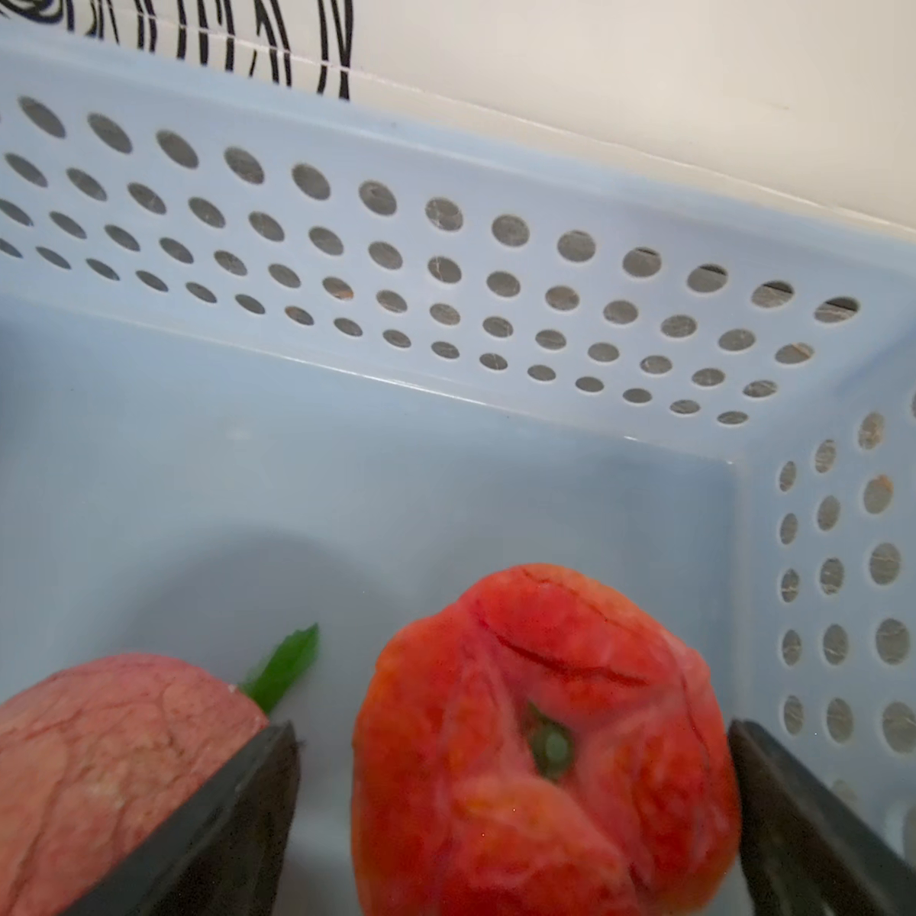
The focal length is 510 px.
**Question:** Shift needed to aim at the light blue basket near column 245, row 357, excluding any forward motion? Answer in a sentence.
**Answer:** Adjust 8.7cm to the left and 4.0cm up.

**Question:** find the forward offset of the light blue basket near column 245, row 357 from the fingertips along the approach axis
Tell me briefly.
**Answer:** 9.7cm ahead.

